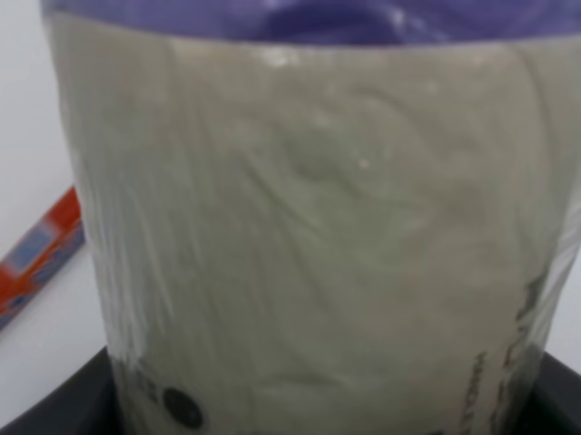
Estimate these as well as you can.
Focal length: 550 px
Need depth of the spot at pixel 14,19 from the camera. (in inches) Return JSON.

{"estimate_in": 16.0}

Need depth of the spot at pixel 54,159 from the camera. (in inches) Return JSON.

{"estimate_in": 15.0}

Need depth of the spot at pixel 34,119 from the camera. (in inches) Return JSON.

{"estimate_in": 15.3}

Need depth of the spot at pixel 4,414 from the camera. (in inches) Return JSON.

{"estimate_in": 13.9}

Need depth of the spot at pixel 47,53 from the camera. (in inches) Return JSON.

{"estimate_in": 15.6}

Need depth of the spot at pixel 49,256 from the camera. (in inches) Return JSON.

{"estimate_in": 13.4}

